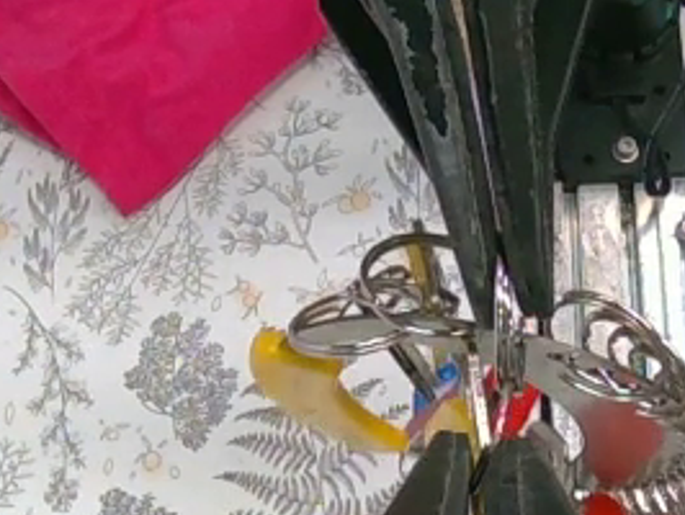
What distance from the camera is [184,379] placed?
533mm

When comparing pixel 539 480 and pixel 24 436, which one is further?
pixel 24 436

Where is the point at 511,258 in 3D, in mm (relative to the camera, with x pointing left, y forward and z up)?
(-23, 136, 0)

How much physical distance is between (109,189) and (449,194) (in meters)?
0.461

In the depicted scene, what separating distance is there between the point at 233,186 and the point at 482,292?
0.442m

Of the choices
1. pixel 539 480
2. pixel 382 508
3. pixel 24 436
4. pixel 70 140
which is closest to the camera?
pixel 539 480

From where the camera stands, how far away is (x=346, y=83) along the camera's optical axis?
0.582 m

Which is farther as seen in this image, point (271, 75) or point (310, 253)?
point (271, 75)

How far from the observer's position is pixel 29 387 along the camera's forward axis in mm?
549

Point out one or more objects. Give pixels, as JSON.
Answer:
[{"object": "yellow key", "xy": [307, 395]}]

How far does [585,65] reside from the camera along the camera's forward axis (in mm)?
540

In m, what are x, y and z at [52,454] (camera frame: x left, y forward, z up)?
(0.146, 0.532, -0.101)

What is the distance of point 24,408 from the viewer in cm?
54.5

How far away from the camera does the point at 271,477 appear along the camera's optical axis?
0.504m

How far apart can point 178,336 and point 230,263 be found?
0.154 feet

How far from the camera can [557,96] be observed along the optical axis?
16.1cm

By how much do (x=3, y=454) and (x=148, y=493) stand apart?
0.265ft

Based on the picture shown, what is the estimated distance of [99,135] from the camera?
1.884 feet
